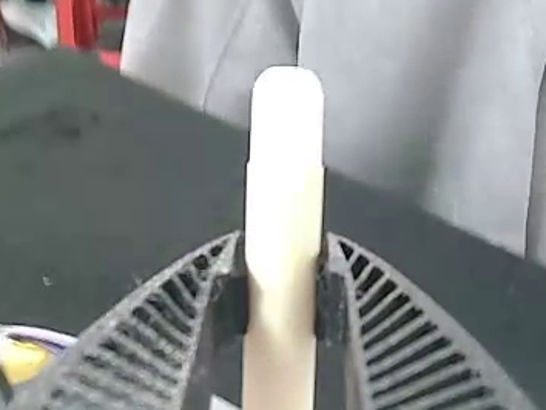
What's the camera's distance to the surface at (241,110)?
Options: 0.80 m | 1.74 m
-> 0.80 m
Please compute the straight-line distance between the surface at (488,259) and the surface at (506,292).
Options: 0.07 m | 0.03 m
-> 0.03 m
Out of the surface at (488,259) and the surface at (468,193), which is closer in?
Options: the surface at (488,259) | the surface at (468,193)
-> the surface at (488,259)
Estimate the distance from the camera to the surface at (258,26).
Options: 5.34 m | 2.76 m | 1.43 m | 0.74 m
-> 0.74 m
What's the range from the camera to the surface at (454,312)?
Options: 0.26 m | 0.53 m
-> 0.53 m
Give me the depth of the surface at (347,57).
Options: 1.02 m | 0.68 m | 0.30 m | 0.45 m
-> 0.68 m
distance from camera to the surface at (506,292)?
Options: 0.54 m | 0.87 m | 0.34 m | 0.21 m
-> 0.54 m
